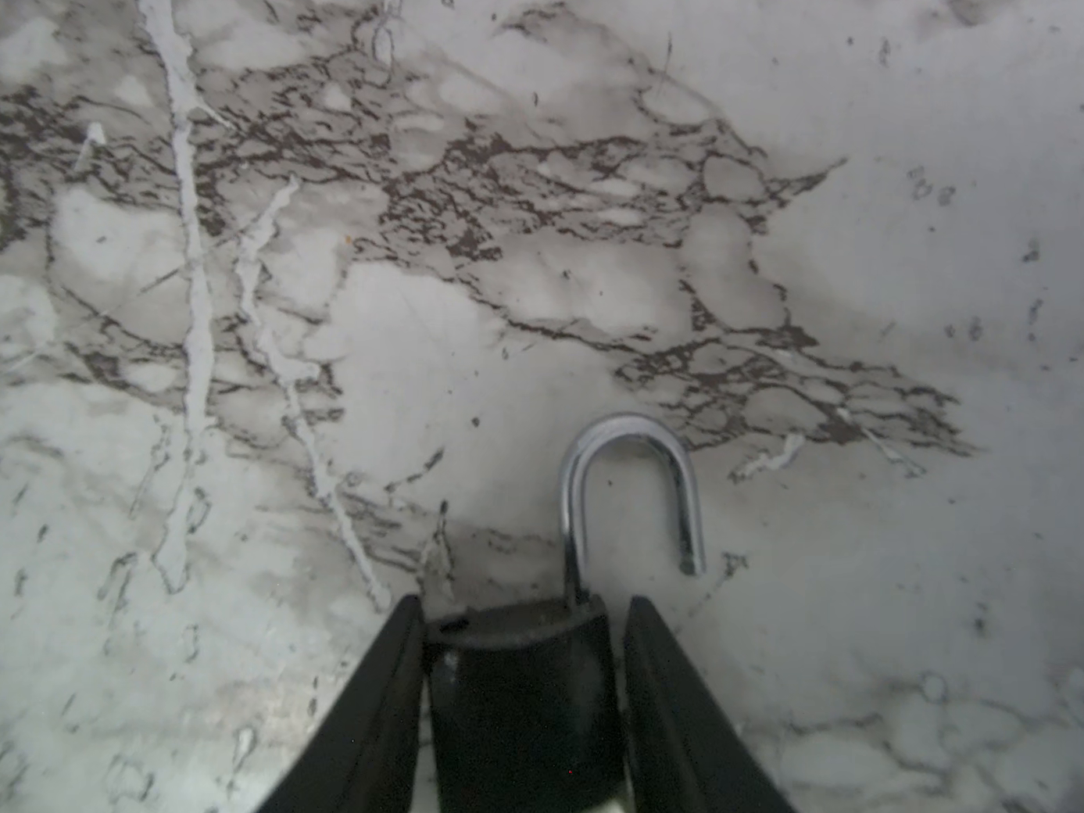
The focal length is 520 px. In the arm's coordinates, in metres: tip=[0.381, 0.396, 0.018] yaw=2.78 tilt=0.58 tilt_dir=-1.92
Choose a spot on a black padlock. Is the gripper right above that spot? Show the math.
Black padlock: pixel (526, 722)
Spot straight below the gripper: (527, 630)
Offset right in the image ≈ 0.001 m
Offset up in the image ≈ -0.007 m
Image right, in the arm's axes = (cos(yaw), sin(yaw)) = (cos(2.78), sin(2.78)) = (-0.935, 0.354)
Image up, in the arm's axes = (-sin(yaw), cos(yaw)) = (-0.354, -0.935)
Move = offset right × image right + offset up × image up = 0.001 × (-0.935, 0.354) + (-0.007) × (-0.354, -0.935) = (0.002, 0.007) m
Goal = tip + move = (0.381, 0.396) + (0.002, 0.007) = (0.383, 0.403) m
Length of the move = √(0.002² + 0.007²) = 0.007 m
Lined up (within 0.02 m)? 0.007 < 0.02, so yes
